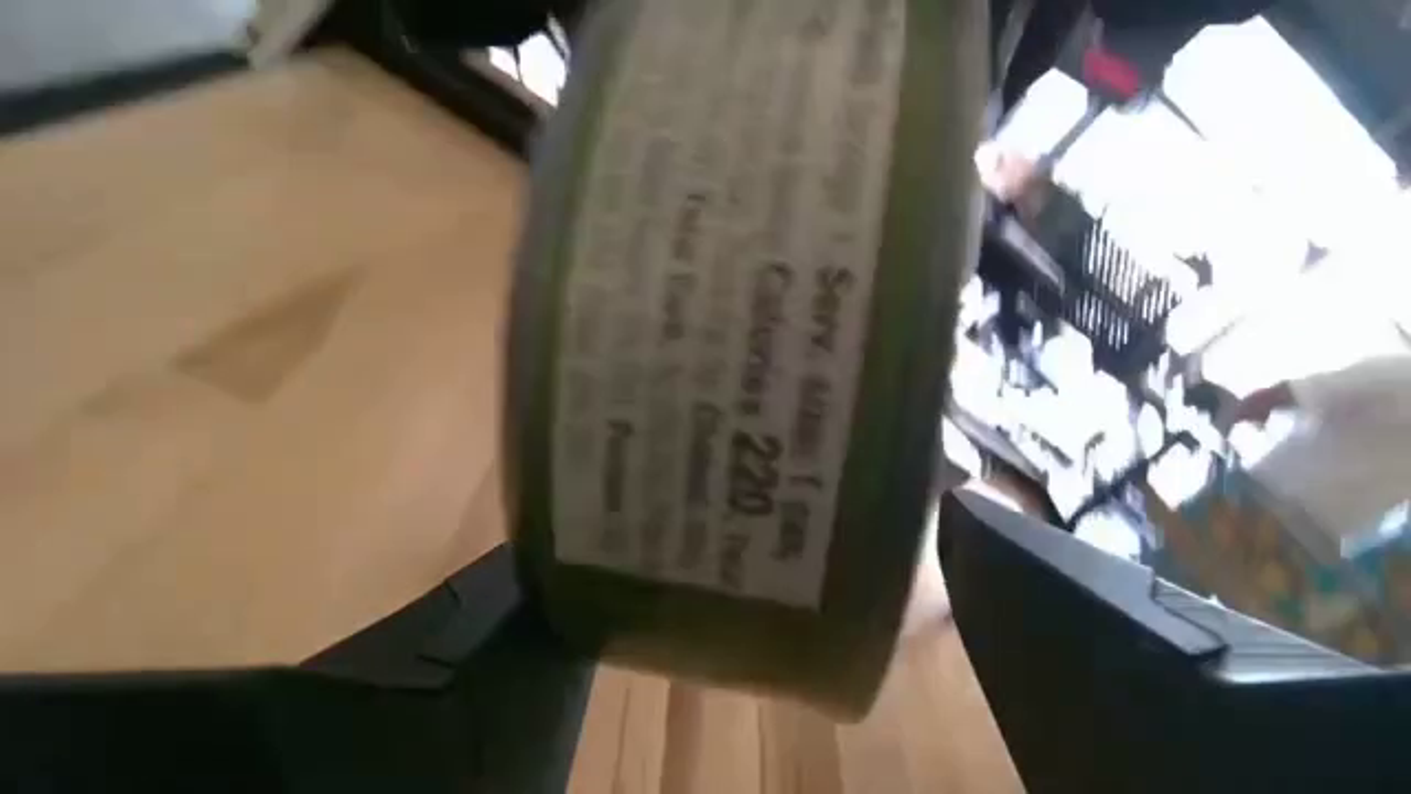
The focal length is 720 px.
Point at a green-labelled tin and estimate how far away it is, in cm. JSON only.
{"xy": [746, 252], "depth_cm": 6.1}
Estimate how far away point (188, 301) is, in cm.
28.1
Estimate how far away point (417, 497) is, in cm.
28.2
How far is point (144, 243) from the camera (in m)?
0.29
